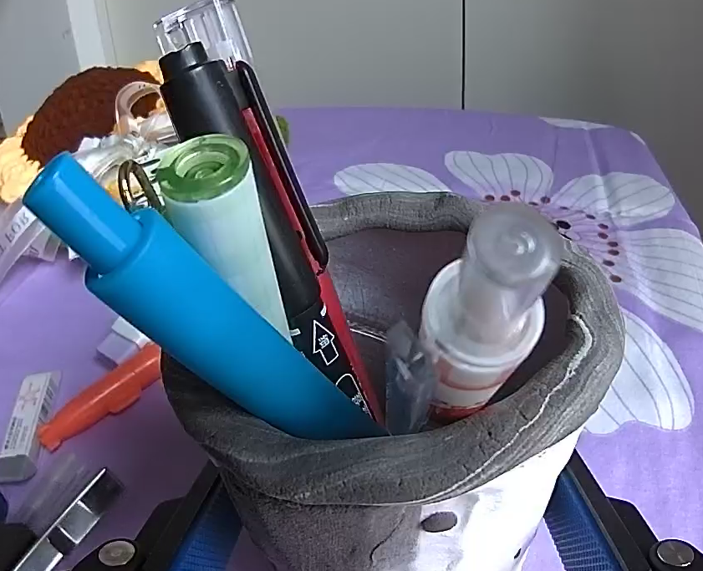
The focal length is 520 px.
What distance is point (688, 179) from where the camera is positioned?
1.969 ft

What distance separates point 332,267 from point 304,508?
5.5cm

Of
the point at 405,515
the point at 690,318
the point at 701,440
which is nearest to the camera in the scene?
the point at 405,515

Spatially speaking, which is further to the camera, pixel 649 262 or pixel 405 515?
pixel 649 262

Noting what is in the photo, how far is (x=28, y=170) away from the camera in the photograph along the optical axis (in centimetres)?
33.2

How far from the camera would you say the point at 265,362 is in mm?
63

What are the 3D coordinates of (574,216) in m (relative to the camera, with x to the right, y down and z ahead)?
(0.128, -0.041, 0.277)

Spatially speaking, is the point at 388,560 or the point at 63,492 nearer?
the point at 388,560

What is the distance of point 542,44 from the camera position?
55.6 cm

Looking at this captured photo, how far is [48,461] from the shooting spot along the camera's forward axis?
17.1 centimetres

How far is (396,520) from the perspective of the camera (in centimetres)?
6.4

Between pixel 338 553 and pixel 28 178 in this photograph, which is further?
pixel 28 178

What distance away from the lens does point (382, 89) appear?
25.37 inches

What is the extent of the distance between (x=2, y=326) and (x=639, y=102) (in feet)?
2.29

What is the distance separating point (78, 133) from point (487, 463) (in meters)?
0.38

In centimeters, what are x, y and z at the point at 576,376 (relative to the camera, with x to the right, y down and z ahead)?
(2.9, 1.2, 6.2)

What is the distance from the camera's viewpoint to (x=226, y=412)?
68 millimetres

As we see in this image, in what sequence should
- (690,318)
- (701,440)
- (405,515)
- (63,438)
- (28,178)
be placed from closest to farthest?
(405,515), (701,440), (63,438), (690,318), (28,178)

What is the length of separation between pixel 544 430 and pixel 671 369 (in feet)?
0.53

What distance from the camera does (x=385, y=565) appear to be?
73 millimetres

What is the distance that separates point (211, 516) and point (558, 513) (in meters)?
0.07

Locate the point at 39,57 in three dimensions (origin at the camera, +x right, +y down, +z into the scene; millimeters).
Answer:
(-490, -358, 640)

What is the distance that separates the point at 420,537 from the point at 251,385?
33mm
